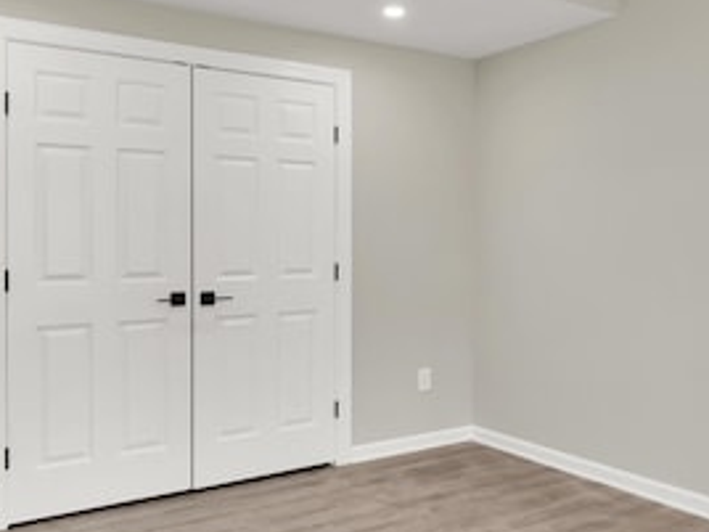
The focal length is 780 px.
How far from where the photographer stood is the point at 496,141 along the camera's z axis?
4.79 meters

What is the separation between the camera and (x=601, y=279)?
4.01 m

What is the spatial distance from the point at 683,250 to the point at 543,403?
1347 mm

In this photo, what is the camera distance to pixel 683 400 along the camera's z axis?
3537 millimetres

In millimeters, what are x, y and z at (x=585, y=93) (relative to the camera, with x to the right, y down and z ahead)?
(1264, -935, 4075)

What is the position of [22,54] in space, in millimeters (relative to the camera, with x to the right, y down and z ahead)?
(-1439, -948, 3754)

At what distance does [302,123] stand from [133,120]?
34.8 inches

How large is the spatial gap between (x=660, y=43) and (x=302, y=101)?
193 centimetres

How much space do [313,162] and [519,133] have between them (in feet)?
4.05

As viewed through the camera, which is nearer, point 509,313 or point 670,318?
point 670,318

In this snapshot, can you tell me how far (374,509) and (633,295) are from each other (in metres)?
1.65

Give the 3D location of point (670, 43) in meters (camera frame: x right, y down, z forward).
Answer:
(1.52, -1.07, 3.54)

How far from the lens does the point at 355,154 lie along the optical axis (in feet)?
15.0

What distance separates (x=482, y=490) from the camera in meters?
3.98

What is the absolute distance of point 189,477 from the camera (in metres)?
4.17

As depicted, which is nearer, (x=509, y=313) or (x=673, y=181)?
(x=673, y=181)

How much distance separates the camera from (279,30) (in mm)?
4340

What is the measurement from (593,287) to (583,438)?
830 mm

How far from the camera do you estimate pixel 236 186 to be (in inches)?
167

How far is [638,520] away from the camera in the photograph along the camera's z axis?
345 cm

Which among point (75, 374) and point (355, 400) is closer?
point (75, 374)
